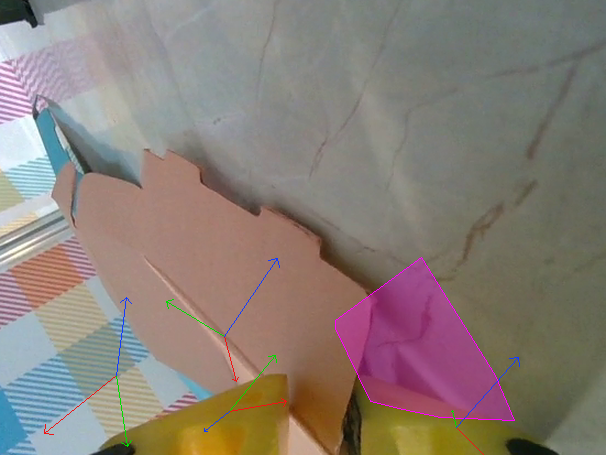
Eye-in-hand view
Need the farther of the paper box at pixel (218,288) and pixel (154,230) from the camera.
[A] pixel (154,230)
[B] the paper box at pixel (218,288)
A
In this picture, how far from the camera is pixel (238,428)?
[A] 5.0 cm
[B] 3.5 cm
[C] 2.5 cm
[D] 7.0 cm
D
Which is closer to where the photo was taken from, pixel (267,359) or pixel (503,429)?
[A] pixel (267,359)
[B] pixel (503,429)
B
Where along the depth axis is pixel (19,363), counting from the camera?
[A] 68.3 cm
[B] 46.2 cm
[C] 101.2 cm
A
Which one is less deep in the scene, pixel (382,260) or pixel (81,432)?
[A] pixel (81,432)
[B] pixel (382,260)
B
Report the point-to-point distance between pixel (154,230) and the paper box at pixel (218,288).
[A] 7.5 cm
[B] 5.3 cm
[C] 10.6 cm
B
